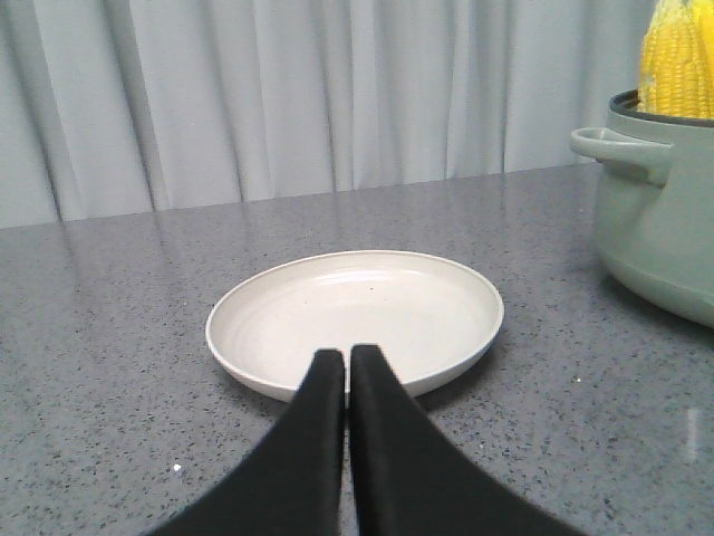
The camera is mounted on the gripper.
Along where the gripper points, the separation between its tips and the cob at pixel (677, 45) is twelve inches.
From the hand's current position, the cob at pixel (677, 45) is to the right.
